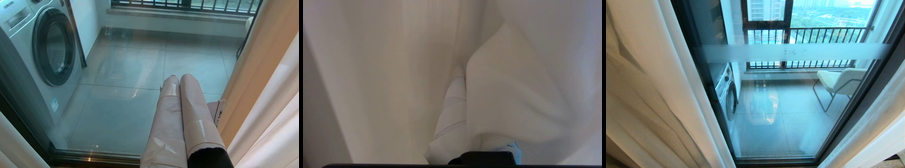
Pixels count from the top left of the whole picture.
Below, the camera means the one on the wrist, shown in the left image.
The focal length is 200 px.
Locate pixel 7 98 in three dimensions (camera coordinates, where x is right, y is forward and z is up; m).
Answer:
(-0.555, 0.812, -0.058)

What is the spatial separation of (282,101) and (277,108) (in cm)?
3.1

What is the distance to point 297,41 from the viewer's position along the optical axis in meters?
0.45

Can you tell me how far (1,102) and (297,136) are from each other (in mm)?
1110

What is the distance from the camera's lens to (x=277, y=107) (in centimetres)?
56.7

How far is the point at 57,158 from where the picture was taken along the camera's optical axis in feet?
3.58

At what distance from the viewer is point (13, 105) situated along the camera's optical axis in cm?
83.8

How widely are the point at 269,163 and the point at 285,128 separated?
213 millimetres

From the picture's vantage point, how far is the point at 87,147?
1.10 meters

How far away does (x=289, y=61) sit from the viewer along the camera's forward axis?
47.7 centimetres

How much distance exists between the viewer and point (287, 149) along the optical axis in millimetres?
702

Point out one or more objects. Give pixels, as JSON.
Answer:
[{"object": "washing machine", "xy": [42, 47]}, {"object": "beige-tan drape", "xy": [261, 56]}, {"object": "word SAMSUNG", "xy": [8, 5]}]

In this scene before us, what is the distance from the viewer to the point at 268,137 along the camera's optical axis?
2.244 feet

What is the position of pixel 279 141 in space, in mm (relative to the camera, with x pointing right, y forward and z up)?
(493, 705, -216)
